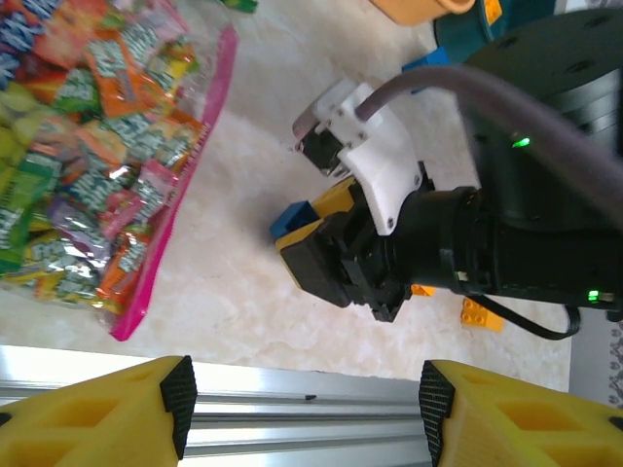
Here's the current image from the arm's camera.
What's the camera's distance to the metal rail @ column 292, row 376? 313 mm
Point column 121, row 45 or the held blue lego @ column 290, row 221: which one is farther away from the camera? the held blue lego @ column 290, row 221
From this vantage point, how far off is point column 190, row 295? 261 mm
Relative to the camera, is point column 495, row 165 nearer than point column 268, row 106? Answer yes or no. yes
